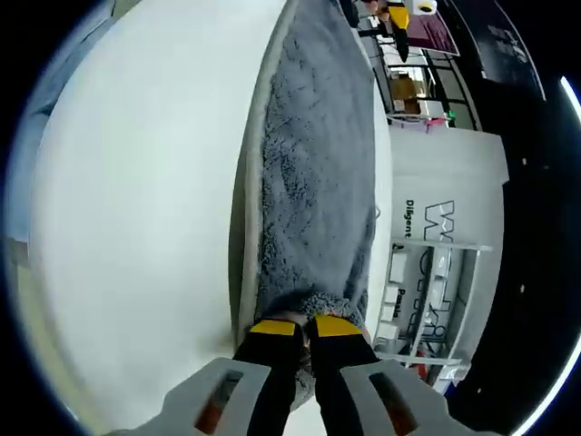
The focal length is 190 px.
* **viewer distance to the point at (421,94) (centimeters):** 251.2
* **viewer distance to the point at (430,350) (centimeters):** 201.3
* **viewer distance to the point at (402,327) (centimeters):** 233.4
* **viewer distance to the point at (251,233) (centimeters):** 7.5
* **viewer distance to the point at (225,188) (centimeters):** 6.7
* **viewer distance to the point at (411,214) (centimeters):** 237.5
